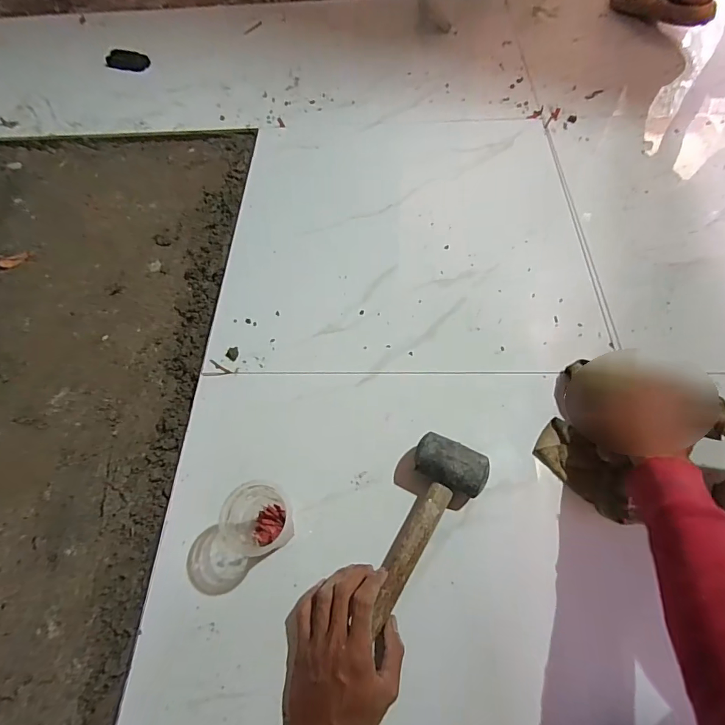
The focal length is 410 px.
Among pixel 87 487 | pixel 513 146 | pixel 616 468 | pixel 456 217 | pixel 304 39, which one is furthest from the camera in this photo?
pixel 304 39

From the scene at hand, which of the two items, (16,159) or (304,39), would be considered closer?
(16,159)

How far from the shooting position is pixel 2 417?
60.1cm

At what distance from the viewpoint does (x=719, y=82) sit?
93.1cm

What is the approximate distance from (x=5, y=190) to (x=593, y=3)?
59.11 inches

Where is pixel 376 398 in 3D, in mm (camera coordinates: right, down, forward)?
(19, 50, 574)

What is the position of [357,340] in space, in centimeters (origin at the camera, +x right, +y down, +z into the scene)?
(-0.7, -3.4, 62.6)

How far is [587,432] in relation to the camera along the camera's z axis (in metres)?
0.514

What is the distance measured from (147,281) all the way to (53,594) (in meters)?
0.489

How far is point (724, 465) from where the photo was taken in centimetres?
48.9

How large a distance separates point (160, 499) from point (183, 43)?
1.172 meters

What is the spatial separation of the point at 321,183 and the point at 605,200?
0.525m

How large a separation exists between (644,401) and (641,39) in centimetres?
103.9

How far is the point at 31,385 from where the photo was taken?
63.7cm

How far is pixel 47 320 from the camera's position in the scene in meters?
0.700

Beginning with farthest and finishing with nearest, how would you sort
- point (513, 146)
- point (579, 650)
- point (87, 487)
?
point (513, 146), point (87, 487), point (579, 650)

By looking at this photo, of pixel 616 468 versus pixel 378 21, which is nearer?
pixel 616 468

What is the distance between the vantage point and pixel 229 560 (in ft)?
1.589

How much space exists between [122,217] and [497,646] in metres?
0.926

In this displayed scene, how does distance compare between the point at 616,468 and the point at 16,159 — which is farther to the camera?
the point at 16,159

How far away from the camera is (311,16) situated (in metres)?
1.167

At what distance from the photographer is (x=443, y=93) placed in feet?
3.071

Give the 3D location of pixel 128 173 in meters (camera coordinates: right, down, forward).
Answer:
(-0.501, -0.403, 0.881)
